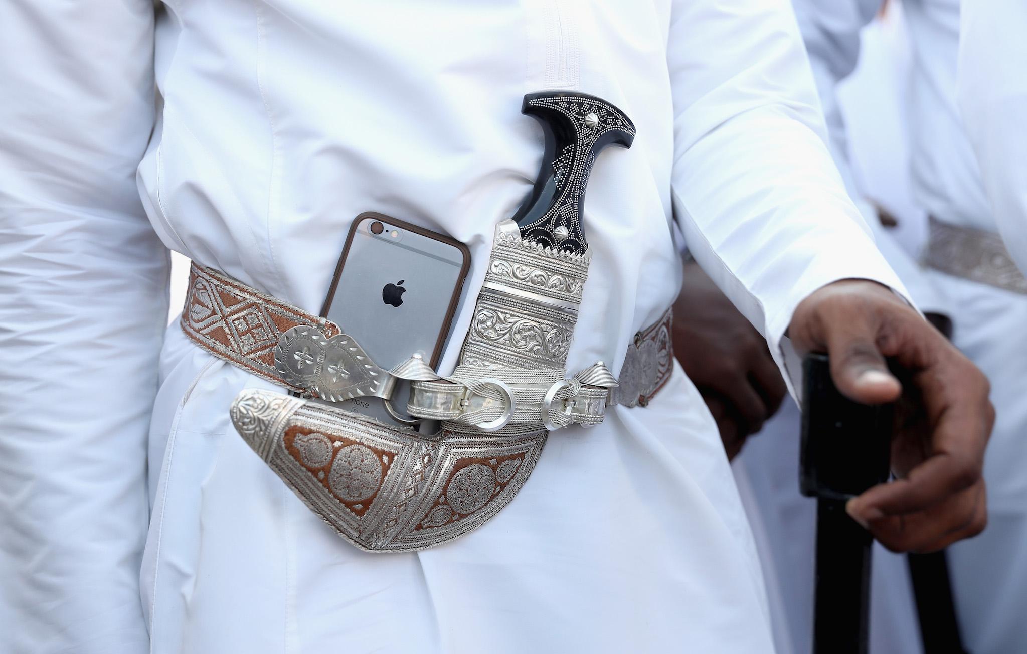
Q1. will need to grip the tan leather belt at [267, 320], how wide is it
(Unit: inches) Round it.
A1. 2 in

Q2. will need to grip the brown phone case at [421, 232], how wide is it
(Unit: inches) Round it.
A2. 3 in

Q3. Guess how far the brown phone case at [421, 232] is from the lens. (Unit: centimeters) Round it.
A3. 79 cm

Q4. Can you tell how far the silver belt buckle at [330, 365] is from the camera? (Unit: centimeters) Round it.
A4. 78 cm

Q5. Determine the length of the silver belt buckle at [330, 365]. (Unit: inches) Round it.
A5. 3 in

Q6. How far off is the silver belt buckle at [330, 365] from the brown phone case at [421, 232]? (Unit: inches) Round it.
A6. 4 in

